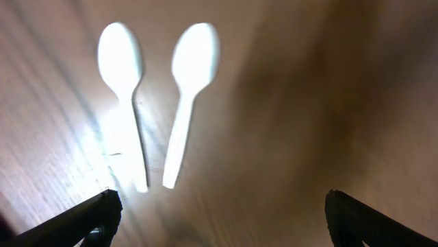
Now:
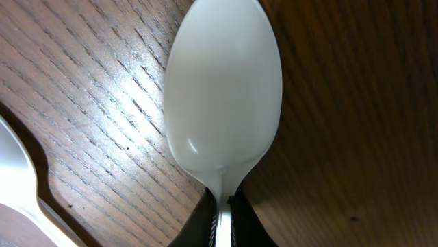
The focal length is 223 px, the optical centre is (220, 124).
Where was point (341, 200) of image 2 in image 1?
[259, 120]
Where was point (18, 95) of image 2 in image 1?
[148, 47]
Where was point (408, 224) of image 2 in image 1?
[289, 142]
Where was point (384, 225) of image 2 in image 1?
[278, 141]
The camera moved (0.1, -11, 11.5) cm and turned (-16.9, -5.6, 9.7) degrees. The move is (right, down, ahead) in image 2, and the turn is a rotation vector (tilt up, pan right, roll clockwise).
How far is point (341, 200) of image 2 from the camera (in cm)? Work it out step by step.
Match in image 1: (259, 120)
Lens distortion: small
Without the rotation = (259, 120) rotated by (16.9, 5.6, -9.7) degrees = (278, 42)
Parallax in y = 42 − 200 = -158 px
Pixels from centre = 42 − 124 = -82 px
Depth = (focal length × move down − pixels from centre × move ahead) / parallax = (223 × (-11) − (-82) × 11.5) / (-158) = (-2453 − (-943)) / (-158) = -1510 / (-158) = 9.6 cm
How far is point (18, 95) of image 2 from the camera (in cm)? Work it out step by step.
Match in image 1: (148, 47)
Lens distortion: small
Without the rotation = (148, 47) rotated by (16.9, 5.6, -9.7) degrees = (143, -19)
Parallax in x = 143 − 18 = 125 px
Pixels from centre = 143 − 220 = -77 px
Depth = (focal length × move right − pixels from centre × move ahead) / parallax = (223 × 0.1 − (-77) × 11.5) / 125 = (22.3 − (-885.5)) / 125 = 907.8 / 125 = 7.3 cm
